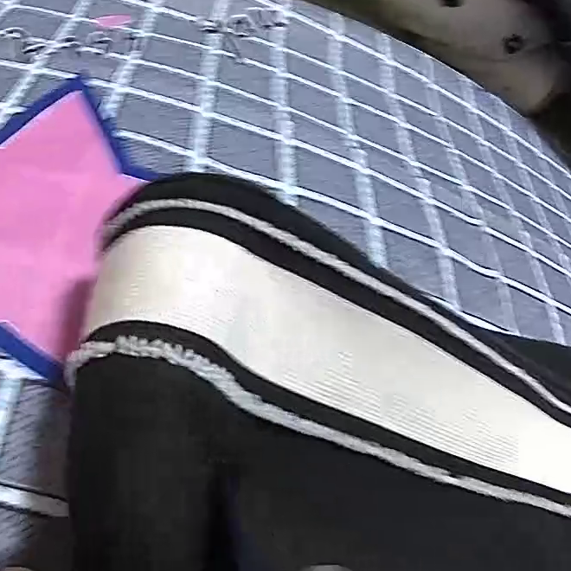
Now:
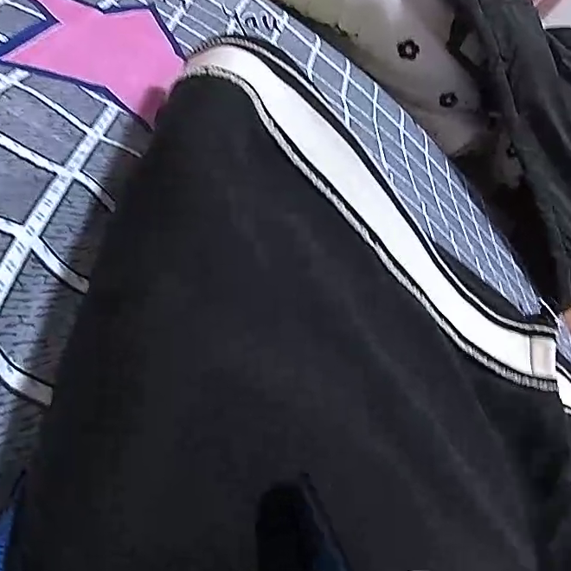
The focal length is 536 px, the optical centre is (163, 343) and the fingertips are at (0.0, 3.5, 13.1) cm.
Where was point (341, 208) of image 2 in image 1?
[396, 458]
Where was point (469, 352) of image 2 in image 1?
out of view
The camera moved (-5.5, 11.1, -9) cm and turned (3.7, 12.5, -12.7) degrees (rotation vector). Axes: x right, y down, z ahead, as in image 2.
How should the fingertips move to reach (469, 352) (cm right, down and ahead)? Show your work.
In image 1: out of view, so can't triangulate
Depth by eye ~ 26.4 cm
Right of the camera ~ 17.1 cm
Down from the camera ~ 0.5 cm
Offset = (right, down, depth) - fingertips = (17.1, 0.5, 26.4) - (0.0, 3.5, 13.1) = (17.1, -3.0, 13.3) cm
Between the fingers? no
